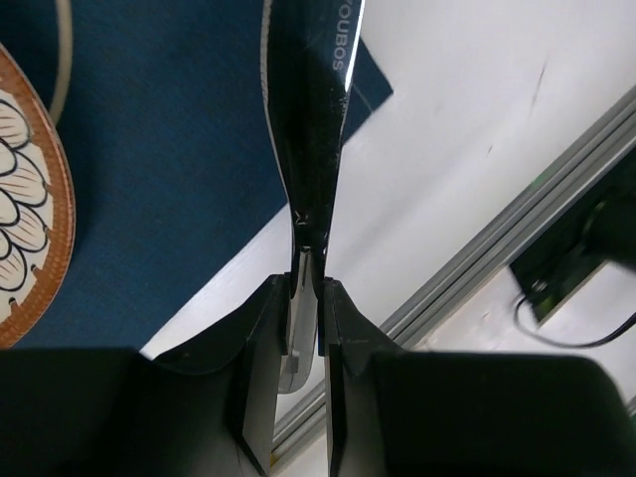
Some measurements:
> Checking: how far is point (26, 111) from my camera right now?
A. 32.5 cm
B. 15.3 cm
B
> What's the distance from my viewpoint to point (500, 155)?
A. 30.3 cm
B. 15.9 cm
A
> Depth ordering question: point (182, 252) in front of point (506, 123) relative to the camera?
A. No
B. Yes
B
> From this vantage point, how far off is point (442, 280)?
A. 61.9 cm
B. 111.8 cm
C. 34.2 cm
C
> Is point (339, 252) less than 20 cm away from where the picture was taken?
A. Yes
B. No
B
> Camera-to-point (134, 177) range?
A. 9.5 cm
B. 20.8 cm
B
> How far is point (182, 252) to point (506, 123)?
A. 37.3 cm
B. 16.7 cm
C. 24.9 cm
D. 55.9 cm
C
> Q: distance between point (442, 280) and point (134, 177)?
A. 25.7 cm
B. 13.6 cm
A
